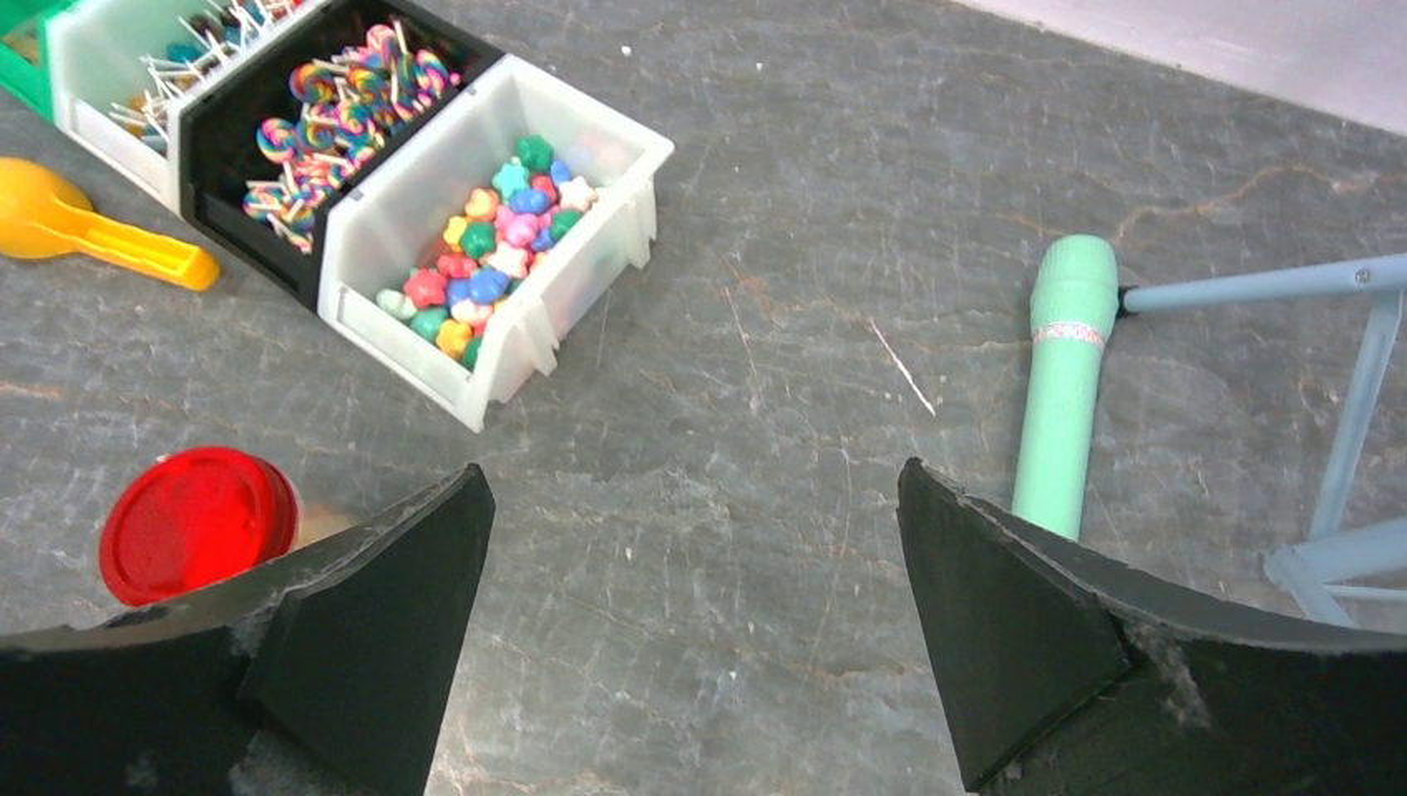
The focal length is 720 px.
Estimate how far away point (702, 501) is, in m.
0.386
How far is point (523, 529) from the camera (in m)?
0.380
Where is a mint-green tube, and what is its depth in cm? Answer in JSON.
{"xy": [1077, 281], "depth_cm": 39.3}
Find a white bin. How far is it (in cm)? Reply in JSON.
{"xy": [520, 103], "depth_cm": 42.6}
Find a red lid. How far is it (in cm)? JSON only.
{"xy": [203, 521], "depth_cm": 25.5}
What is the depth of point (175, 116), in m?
0.398
